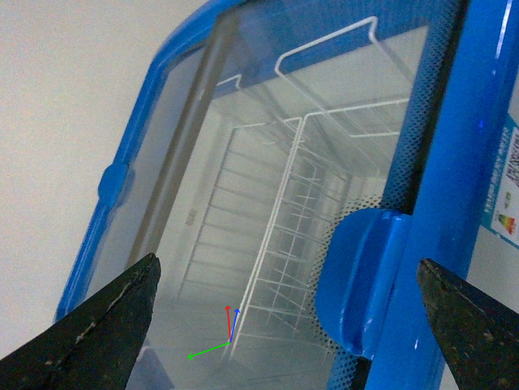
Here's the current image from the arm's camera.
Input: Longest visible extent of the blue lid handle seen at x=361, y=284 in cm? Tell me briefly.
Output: 7 centimeters.
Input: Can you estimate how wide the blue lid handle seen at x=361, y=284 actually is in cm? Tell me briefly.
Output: Somewhere near 4 centimeters.
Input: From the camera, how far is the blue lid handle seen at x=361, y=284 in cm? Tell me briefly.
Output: Roughly 16 centimeters from the viewpoint.
